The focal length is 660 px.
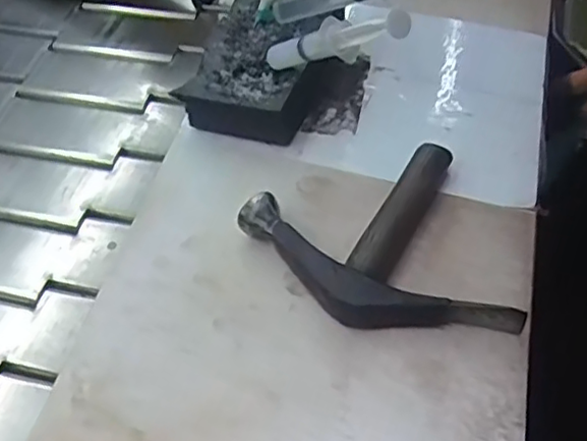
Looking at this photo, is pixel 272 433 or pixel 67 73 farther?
pixel 67 73

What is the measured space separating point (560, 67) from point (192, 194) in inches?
12.69

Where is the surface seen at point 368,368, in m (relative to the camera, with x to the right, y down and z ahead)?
(0.041, 0.080, 0.359)

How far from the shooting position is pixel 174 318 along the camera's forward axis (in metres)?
0.386

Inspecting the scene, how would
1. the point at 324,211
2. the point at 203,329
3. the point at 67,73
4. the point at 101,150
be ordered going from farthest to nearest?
1. the point at 67,73
2. the point at 101,150
3. the point at 324,211
4. the point at 203,329

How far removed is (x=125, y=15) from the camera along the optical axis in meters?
0.675

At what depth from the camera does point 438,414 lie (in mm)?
340

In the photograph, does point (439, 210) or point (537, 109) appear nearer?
point (439, 210)

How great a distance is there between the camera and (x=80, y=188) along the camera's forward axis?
52.7 centimetres

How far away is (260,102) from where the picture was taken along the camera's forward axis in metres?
0.441

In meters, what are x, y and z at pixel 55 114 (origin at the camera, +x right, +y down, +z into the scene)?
(-0.208, -0.093, 0.589)

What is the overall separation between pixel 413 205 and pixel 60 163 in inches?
12.05

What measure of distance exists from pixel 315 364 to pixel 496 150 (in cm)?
19.2

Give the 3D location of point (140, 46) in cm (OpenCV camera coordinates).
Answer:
(-14.6, -16.7, 64.1)

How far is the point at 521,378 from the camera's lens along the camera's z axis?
0.346m

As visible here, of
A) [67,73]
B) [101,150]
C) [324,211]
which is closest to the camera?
[324,211]

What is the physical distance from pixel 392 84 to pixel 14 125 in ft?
1.084

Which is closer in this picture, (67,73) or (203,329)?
(203,329)

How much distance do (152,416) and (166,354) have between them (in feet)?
0.113

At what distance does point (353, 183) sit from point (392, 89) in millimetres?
87

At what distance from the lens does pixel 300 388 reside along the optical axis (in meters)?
0.356

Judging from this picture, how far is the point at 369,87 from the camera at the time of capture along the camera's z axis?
48.1 cm

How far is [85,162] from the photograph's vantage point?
549 millimetres
